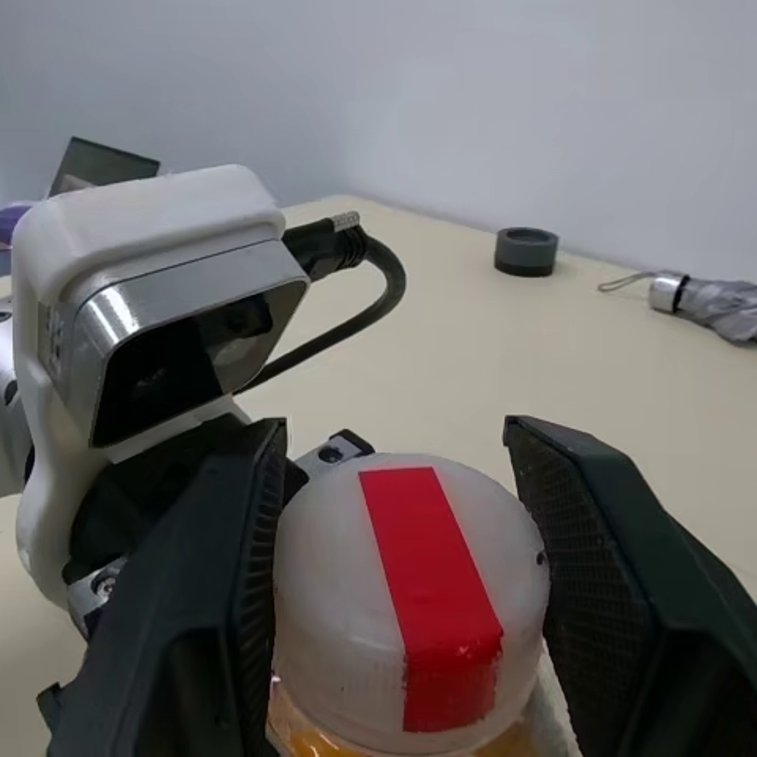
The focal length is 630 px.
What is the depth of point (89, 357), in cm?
10.2
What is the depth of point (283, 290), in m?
0.116
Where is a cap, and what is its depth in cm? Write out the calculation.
Pixel: (406, 592)
Edges: (276, 604), (544, 604)
Span in the image = 544 - 276 = 268 px
Real span ≈ 3.4 cm
Distance = focal length * real span / span in the image = 630 * 3.4 / 268 = 8.0 cm
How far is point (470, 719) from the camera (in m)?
0.075
